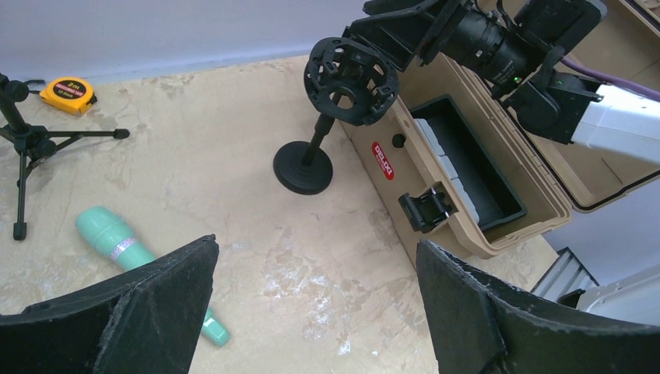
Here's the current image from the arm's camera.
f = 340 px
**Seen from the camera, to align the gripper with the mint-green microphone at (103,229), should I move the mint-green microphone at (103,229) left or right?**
right

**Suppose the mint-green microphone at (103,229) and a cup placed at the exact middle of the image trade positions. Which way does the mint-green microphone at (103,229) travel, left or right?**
right

